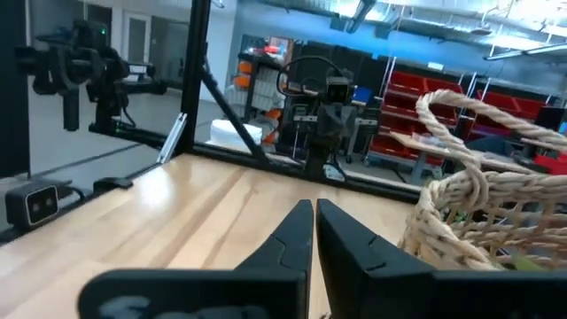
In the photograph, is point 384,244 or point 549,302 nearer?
point 549,302

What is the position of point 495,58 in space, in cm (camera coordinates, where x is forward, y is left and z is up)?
(408.0, -304.8, 148.8)

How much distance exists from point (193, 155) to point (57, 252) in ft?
1.47

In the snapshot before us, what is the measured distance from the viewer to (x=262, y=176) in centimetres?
71.1

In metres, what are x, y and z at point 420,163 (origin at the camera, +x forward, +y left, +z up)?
(2.677, -1.278, -0.021)

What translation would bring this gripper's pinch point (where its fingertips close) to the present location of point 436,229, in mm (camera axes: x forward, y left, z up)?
(40, -69, -18)

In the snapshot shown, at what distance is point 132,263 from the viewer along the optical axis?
13.38 inches

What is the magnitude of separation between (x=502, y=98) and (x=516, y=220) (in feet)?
14.84

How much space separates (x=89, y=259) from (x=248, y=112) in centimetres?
231.2

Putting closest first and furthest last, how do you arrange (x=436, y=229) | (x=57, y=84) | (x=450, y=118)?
1. (x=436, y=229)
2. (x=57, y=84)
3. (x=450, y=118)

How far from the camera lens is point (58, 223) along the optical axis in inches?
15.02

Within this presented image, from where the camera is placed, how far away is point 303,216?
0.09 metres

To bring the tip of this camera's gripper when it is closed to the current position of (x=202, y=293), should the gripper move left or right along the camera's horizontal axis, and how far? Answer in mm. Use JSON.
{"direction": "left", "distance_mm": 21}

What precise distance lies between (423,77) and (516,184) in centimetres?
410.8

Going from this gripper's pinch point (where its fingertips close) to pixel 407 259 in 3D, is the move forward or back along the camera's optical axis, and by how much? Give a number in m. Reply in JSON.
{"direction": "back", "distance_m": 0.047}

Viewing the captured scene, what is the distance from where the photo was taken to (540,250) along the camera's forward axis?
0.28 m

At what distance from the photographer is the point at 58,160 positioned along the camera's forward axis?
2359mm

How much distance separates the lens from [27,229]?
35.3 cm

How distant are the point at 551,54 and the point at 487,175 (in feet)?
17.36

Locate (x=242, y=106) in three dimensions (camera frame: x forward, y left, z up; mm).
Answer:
(2565, 377, 488)

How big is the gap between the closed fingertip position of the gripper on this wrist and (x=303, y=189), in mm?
580

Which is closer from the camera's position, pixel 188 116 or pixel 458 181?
pixel 458 181

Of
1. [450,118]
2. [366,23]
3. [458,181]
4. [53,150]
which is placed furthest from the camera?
[366,23]

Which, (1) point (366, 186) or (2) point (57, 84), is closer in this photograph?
(2) point (57, 84)

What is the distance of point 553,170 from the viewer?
223.9 cm

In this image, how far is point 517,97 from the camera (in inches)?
149.59

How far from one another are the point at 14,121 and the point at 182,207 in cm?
221.9
